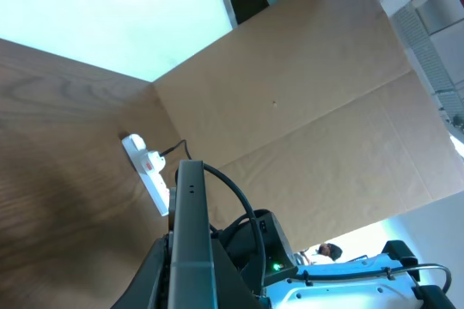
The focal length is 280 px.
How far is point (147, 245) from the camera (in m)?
0.559
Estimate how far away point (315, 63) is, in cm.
92.8
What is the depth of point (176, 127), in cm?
107.9
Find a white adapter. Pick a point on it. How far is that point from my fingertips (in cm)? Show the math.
Where the fingertips would meet: pixel (193, 253), depth ≈ 9.5 cm
White adapter: pixel (149, 163), depth ≈ 64.1 cm
Ahead = object depth - fingertip depth = 64.1 - 9.5 = 54.6 cm
Right of the fingertips ≈ -10.8 cm
Down from the fingertips ≈ -1.4 cm
Total distance = sqrt(ahead^2 + right^2 + down^2) = sqrt(54.6^2 + (-10.8)^2 + (-1.4)^2) = 55.7 cm
